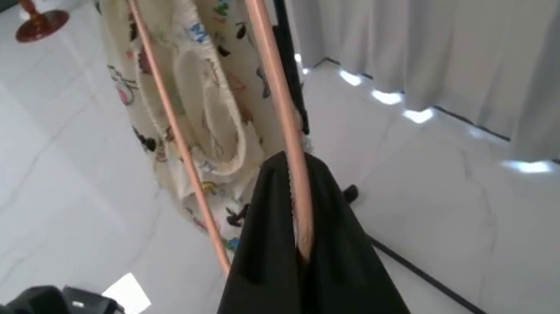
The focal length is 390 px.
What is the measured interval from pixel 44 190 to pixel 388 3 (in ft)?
5.139

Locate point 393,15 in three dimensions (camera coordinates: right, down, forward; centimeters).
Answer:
(39.6, -49.7, 141.2)

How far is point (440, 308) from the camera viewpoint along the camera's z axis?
107.0cm

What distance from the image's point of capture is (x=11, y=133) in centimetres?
193.8

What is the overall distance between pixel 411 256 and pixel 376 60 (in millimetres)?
795

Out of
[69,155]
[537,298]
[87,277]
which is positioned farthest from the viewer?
[69,155]

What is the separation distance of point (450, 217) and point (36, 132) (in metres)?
1.905

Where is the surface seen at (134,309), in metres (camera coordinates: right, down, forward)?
(-0.464, 0.489, 1.204)

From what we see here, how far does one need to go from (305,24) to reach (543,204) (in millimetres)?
1130

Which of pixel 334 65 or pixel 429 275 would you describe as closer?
pixel 429 275

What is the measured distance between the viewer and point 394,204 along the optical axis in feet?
4.281

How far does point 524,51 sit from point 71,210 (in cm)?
166.1

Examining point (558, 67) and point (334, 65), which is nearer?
point (558, 67)

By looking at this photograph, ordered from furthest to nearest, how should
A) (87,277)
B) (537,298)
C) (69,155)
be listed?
(69,155) > (87,277) > (537,298)

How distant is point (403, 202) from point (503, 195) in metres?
0.302

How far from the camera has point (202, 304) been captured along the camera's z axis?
1185mm

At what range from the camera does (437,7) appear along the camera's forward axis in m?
1.272

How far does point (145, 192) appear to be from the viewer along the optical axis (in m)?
1.531

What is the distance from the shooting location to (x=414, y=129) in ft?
4.927

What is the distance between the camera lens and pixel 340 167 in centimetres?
145.1

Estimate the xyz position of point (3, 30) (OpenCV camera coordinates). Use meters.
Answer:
(-2.032, -0.930, 2.776)

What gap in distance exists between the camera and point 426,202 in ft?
4.236
